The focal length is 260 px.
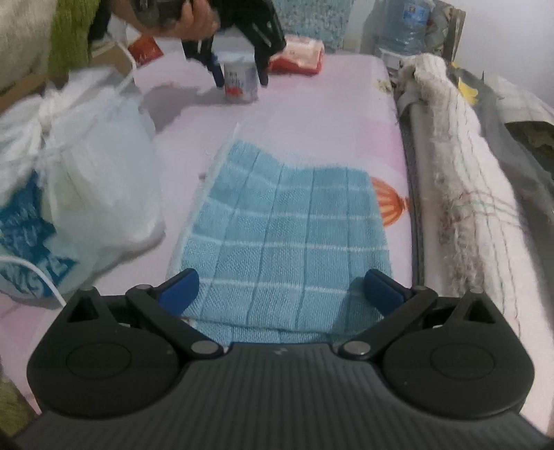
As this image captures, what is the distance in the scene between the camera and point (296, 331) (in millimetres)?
129

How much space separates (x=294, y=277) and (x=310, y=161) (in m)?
0.122

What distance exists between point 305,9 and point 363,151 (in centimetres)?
154.2

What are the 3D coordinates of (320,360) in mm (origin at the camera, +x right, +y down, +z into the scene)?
(9, 35, 53)

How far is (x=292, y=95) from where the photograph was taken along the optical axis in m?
0.331

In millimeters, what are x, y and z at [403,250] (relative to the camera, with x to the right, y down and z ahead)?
(96, 30, 185)

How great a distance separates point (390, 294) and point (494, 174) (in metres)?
0.190

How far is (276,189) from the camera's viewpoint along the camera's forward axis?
20.0cm

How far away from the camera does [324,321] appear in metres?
0.131

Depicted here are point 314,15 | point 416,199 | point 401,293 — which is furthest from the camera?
point 314,15

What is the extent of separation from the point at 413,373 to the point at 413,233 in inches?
7.01

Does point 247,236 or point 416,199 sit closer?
point 247,236

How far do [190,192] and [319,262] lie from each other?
122 millimetres

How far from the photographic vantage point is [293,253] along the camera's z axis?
0.527 ft

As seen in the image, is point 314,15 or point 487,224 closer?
point 487,224

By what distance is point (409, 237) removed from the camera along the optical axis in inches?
7.65

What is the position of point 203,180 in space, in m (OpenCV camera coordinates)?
(-0.068, -0.028, 0.219)

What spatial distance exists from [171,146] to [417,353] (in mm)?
273

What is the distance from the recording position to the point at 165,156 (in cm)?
24.2

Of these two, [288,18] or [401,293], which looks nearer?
[401,293]

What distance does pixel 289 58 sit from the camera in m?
0.379

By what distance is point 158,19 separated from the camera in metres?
0.146

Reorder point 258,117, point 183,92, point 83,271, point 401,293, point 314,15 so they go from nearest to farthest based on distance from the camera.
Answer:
point 401,293, point 83,271, point 258,117, point 183,92, point 314,15
